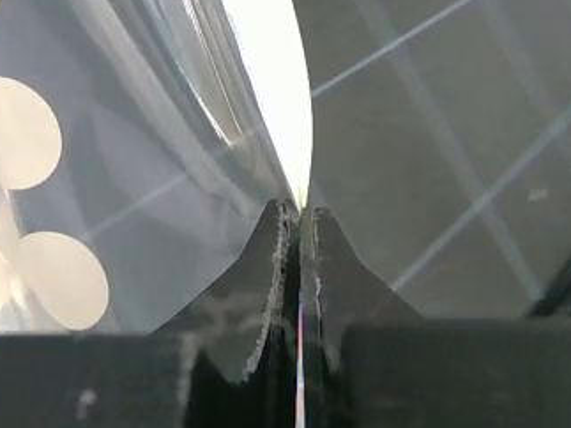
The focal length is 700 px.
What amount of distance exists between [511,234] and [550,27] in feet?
0.58

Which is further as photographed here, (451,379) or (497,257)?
(497,257)

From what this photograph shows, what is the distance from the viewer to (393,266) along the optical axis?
371mm

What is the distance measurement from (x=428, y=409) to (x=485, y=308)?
38.6 centimetres

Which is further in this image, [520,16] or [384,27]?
[520,16]

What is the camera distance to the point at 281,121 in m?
0.10

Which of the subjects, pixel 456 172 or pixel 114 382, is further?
pixel 456 172

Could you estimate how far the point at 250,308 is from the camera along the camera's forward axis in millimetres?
90

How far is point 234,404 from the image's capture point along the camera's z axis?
4.7cm

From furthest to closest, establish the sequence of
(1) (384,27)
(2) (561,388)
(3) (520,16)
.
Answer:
(3) (520,16) → (1) (384,27) → (2) (561,388)

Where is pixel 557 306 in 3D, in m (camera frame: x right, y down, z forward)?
(0.170, 0.057, 0.433)

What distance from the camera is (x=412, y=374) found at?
0.03m

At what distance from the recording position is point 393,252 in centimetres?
37.4

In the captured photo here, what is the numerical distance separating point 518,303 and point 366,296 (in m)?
0.35

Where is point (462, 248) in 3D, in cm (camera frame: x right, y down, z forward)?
(10.2, 2.0, 40.2)

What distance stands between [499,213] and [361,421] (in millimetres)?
410

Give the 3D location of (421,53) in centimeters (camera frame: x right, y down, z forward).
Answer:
(8.4, -9.9, 41.8)

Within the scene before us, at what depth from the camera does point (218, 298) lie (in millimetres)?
96

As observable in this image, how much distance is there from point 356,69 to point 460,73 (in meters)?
0.09

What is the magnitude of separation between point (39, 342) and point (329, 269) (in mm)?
71

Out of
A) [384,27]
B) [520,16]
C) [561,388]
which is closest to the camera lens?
[561,388]

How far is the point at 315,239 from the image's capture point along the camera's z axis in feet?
0.39

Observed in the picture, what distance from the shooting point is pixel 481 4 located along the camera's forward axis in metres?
0.46
